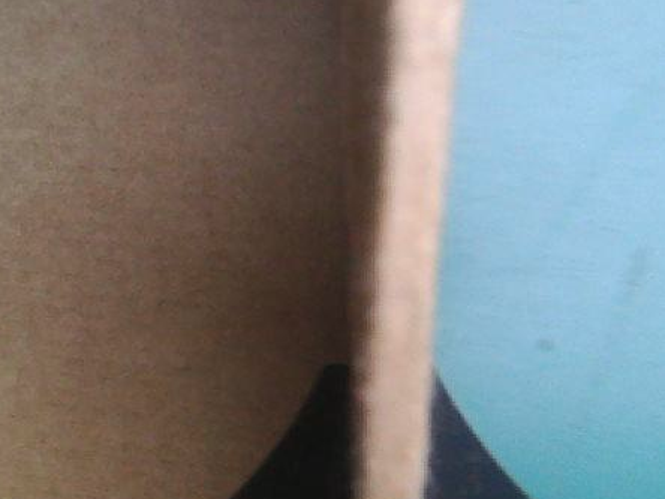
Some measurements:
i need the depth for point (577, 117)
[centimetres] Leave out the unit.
22.4
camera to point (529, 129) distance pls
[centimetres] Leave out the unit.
22.4
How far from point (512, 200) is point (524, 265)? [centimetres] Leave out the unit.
2.2
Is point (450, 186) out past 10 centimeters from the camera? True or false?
true
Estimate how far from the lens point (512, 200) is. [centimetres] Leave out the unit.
22.7
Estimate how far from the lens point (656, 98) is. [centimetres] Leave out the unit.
22.5
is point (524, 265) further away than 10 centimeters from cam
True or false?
true
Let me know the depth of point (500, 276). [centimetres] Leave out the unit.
23.1
